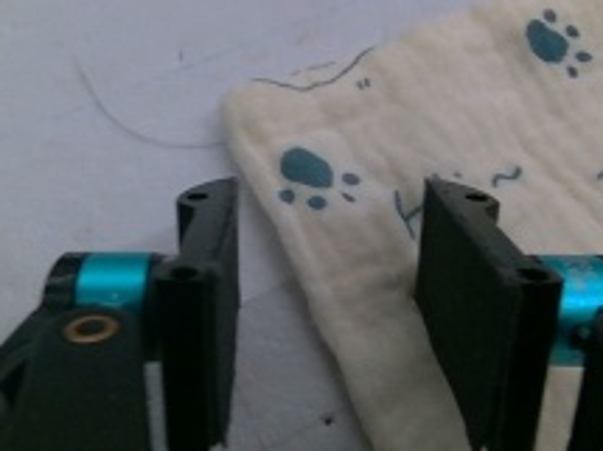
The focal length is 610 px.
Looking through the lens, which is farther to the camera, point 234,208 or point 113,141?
point 113,141

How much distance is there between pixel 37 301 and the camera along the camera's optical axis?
109 millimetres

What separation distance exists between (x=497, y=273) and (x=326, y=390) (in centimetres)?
4.2

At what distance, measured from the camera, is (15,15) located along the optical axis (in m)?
0.14

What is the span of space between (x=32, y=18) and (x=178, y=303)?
0.342 ft

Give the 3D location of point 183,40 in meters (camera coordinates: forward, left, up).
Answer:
(0.138, 0.028, 0.043)

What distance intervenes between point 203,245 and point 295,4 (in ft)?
0.29

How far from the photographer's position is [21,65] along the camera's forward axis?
13.4 cm

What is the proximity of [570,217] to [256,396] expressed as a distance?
6.8 centimetres

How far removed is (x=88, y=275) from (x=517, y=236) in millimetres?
78

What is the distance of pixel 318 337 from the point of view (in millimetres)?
108

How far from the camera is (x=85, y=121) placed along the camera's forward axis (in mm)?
127

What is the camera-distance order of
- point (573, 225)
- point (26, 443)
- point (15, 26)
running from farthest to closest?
point (15, 26) > point (573, 225) > point (26, 443)

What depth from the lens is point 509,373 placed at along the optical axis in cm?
7.3

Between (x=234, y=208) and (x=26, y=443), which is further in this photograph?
(x=234, y=208)

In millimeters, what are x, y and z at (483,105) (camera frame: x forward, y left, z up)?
(131, -39, 26)

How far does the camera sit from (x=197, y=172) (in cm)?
12.2

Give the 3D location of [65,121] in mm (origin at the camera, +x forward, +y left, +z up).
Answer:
(127, 51, 22)

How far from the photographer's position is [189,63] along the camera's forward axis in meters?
0.14

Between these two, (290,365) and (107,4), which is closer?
(290,365)

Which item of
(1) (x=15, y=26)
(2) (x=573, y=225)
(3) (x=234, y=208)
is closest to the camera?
(3) (x=234, y=208)

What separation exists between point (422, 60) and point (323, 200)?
0.141 feet

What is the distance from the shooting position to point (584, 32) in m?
0.14
